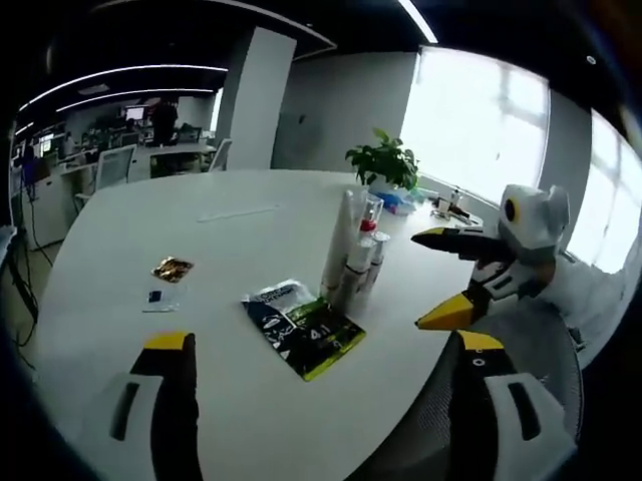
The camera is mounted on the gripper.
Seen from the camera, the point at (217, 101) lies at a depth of 4.21m.
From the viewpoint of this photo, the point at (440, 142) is 2.03m away.
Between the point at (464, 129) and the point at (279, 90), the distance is 2.57m.
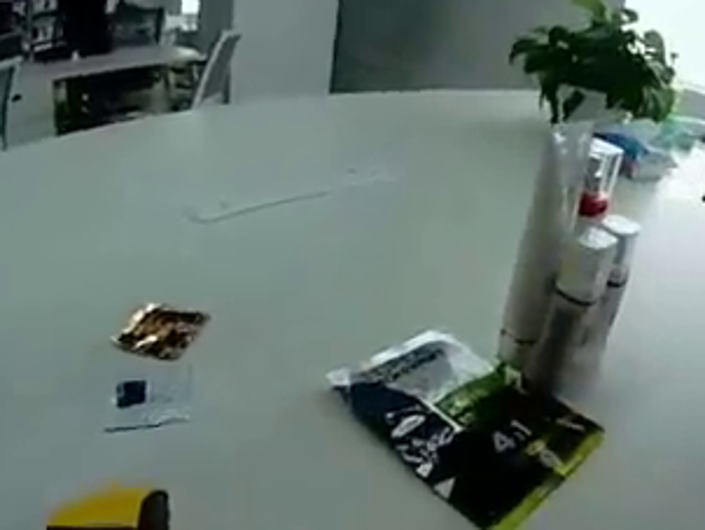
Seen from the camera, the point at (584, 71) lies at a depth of 0.93m.
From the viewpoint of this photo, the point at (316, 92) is 3.20m away.
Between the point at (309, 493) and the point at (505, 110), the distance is 1.24m.
